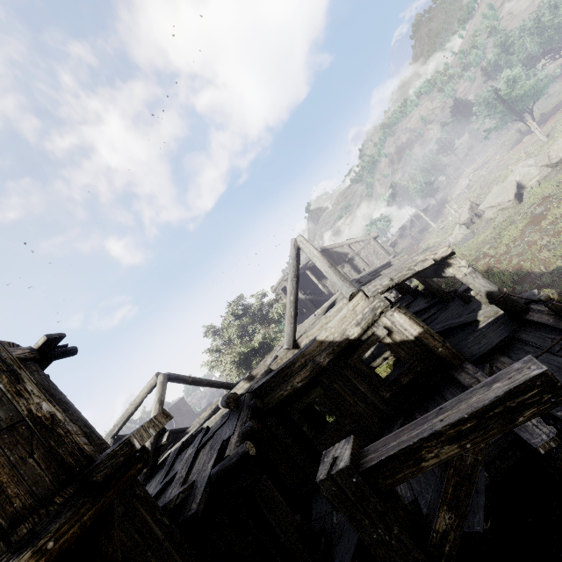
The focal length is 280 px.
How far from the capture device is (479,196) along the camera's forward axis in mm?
39594

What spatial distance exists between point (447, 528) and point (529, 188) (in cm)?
2610

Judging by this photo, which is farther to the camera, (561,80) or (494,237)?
(561,80)

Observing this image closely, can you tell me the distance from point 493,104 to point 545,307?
5191 centimetres

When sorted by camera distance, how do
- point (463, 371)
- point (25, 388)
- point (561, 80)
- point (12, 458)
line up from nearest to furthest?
1. point (12, 458)
2. point (25, 388)
3. point (463, 371)
4. point (561, 80)

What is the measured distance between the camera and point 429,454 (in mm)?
1689

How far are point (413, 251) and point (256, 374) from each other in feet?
140

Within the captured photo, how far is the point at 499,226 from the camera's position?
17.3m

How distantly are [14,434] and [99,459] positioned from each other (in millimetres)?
679

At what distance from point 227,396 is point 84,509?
5779 millimetres

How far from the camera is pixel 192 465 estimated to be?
7145 millimetres

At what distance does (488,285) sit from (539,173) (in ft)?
72.4

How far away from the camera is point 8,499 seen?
6.48 feet

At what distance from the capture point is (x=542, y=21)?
2185 inches

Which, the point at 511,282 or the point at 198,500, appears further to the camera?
the point at 511,282

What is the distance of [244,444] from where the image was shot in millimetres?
5938

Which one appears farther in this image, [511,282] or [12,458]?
[511,282]

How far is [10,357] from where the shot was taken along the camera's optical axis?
2650mm

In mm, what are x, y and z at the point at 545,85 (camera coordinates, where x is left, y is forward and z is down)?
(-35626, 37812, -26292)

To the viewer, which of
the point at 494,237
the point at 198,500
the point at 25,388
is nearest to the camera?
the point at 25,388

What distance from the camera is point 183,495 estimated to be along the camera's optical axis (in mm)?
5562

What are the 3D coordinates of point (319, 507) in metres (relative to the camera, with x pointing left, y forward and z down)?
(-0.95, 6.97, 5.63)

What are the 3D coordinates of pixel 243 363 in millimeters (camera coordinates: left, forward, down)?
(3482, 26219, 7743)
